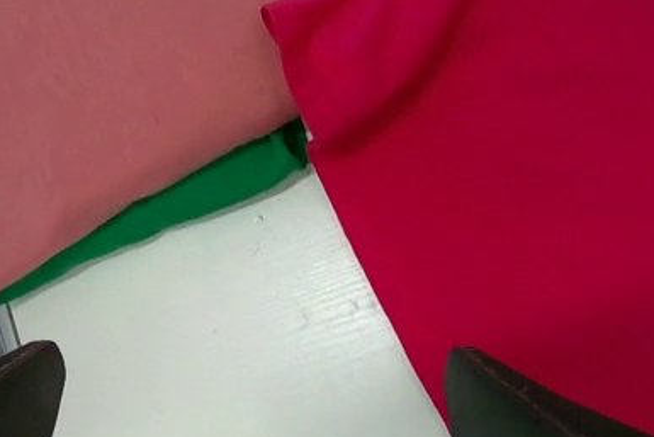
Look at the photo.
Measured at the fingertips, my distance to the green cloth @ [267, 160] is 23.4 cm.
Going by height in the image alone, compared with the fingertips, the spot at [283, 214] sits higher.
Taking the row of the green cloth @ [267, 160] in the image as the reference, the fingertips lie below it.
